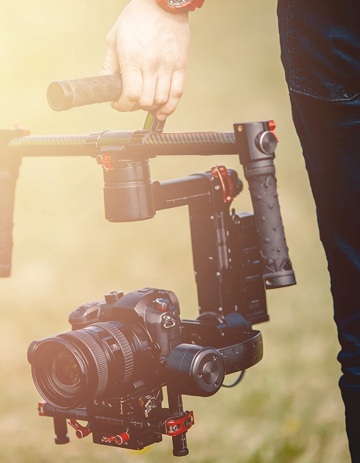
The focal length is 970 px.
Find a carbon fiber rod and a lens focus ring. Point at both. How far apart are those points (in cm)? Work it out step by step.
Carbon fiber rod: at (126, 141), depth: about 108.6 cm
Lens focus ring: at (96, 358), depth: about 108.3 cm
Offset in the image plane: about 24.4 cm
Depth offset = 108.6 - 108.3 = 0.3 cm
Straight-line distance = sqrt(offset in the image plane^2 + depth offset^2) = sqrt(24.4^2 + 0.3^2) = 24.4 cm
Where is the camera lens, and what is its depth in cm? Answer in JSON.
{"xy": [82, 364], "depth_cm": 107.5}
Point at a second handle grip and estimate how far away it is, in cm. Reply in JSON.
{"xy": [270, 229], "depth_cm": 98.8}
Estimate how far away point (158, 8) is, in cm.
100.0
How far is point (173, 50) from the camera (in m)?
1.008
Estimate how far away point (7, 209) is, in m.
1.312
